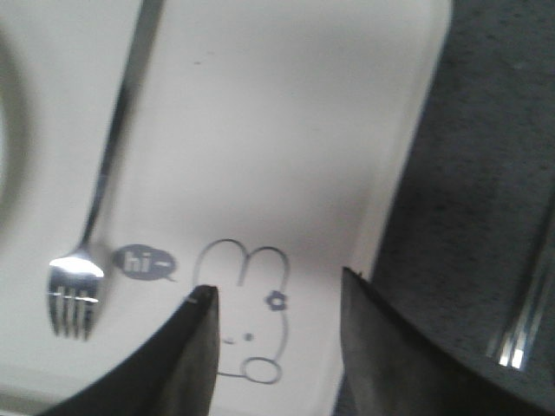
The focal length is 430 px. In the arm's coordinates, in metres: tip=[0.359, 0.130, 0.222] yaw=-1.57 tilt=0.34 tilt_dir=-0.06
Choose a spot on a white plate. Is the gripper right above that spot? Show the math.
White plate: pixel (278, 108)
Where the gripper would land: (280, 255)
Gap right in the image ≈ 0.002 m
Gap up in the image ≈ 0.076 m
Image right, in the arm's axes = (cos(yaw), sin(yaw)) = (cos(-1.57), sin(-1.57)) = (0.001, -1.000)
Image up, in the arm's axes = (-sin(yaw), cos(yaw)) = (1.000, 0.001)
Move = gap right × image right + gap up × image up = 0.002 × (0.001, -1.000) + 0.076 × (1.000, 0.001) = (0.076, -0.002) m
Target = tip + move = (0.359, 0.130) + (0.076, -0.002) = (0.435, 0.128) m
Length of the move = √(0.076² + (-0.002)²) = 0.076 m
Lined up (within 0.02 m)? 0.076 ≥ 0.02, so no
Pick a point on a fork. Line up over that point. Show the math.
Fork: pixel (75, 276)
Where the gripper would land: (280, 255)
Gap right in the image ≈ -0.096 m
Gap up in the image ≈ -0.004 m
Image right, in the arm's axes = (cos(yaw), sin(yaw)) = (cos(-1.57), sin(-1.57)) = (0.001, -1.000)
Image up, in the arm's axes = (-sin(yaw), cos(yaw)) = (1.000, 0.001)
Move = gap right × image right + gap up × image up = -0.096 × (0.001, -1.000) + (-0.004) × (1.000, 0.001) = (-0.004, 0.096) m
Target = tip + move = (0.359, 0.130) + (-0.004, 0.096) = (0.355, 0.226) m
Length of the move = √((-0.004)² + 0.096²) = 0.096 m
Lined up before moving (within 0.02 m)? 0.096 ≥ 0.02, so no
